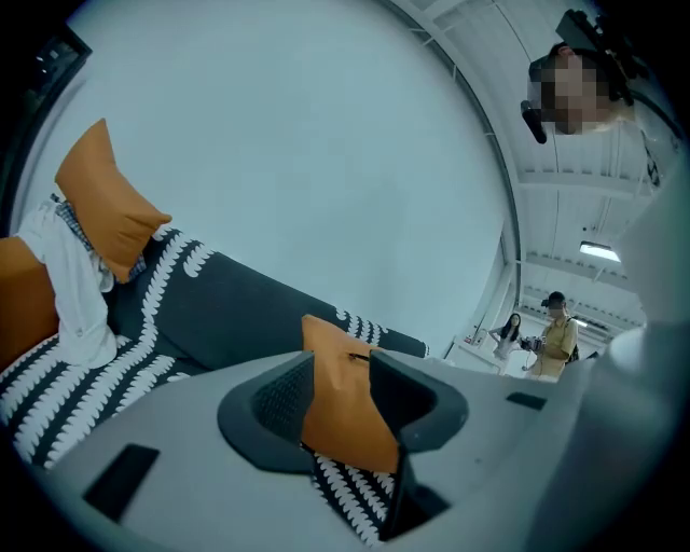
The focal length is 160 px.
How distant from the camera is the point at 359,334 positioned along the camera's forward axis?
1.976 feet

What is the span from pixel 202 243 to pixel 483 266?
6.611 ft

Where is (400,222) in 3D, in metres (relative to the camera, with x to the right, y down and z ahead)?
(0.261, -0.231, 0.703)

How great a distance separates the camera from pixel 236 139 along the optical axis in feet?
1.173

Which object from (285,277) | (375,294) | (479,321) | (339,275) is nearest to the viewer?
(285,277)

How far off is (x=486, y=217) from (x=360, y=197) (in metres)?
1.444

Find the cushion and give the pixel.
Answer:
(341, 405)

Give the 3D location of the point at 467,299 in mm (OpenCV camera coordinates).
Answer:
(1116, 235, 1249)

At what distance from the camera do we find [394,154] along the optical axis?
2.020ft

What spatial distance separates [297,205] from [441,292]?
101.6cm

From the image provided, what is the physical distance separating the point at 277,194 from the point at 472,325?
1971 millimetres

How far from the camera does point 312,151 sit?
1.543 feet

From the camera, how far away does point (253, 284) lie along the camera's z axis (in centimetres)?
42.2

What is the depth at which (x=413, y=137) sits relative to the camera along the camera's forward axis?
2.117 ft

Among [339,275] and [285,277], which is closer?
[285,277]

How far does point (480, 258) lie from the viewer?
1.239 metres

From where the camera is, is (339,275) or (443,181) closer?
(339,275)

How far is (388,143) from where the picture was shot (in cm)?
59.3
